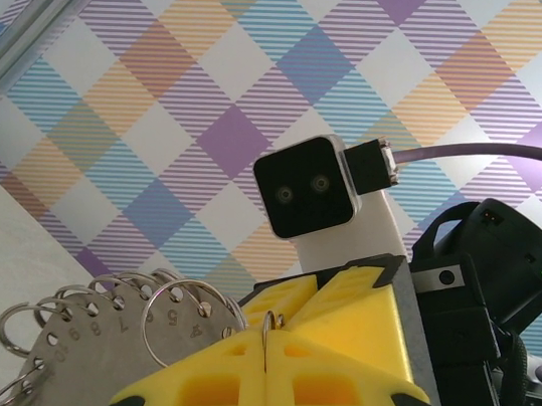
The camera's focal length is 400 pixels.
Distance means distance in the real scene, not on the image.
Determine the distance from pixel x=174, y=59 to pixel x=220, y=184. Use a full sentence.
The distance separating pixel x=174, y=59 and pixel x=220, y=184 is roughly 21 cm.
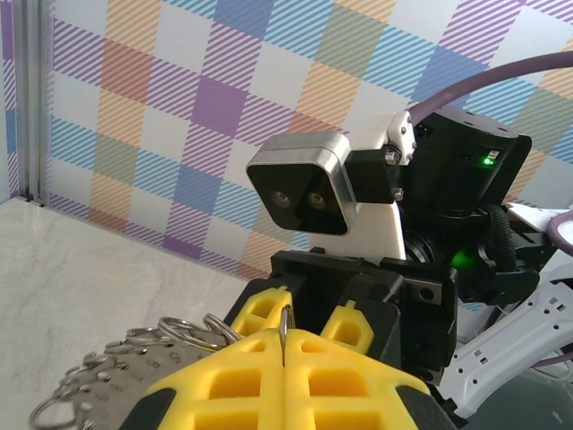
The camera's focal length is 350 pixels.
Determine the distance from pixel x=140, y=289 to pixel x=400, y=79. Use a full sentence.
The distance separating pixel x=140, y=289 and pixel x=400, y=79 is roughly 57 cm.
